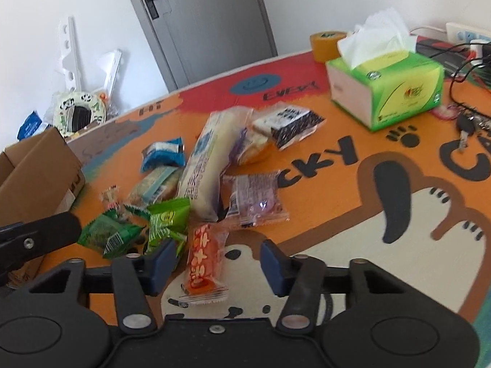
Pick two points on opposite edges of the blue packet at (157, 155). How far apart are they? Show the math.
Physical size ≈ 5.3 cm
Edges: (143, 157), (184, 152)
Apparent size = √((184 - 143)² + (157 - 152)²) = 41 px
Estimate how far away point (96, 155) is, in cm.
44.4
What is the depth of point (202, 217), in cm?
22.1
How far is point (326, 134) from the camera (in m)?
0.29
